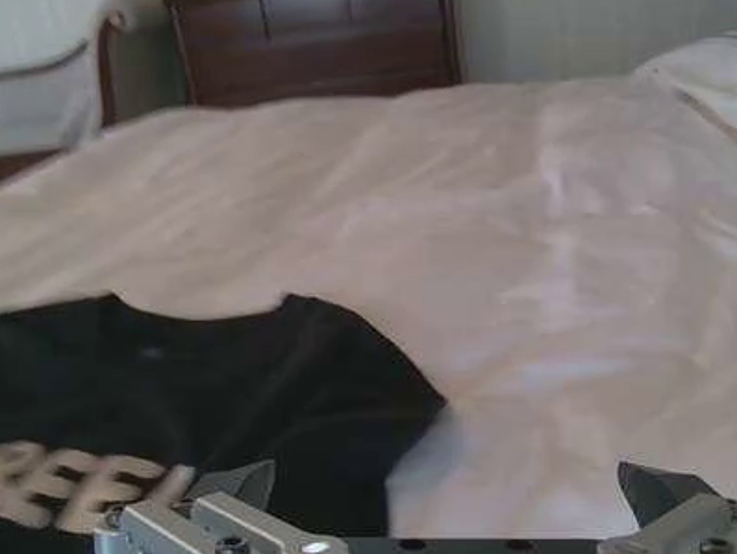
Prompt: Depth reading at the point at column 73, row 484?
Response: Its depth is about 40.7 cm.

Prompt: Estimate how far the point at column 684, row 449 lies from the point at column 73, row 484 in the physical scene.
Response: About 33.1 cm, straight-line.

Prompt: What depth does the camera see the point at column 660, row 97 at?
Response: Somewhere near 103.6 cm.

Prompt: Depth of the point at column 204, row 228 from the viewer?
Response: The point at column 204, row 228 sits about 80.1 cm away.

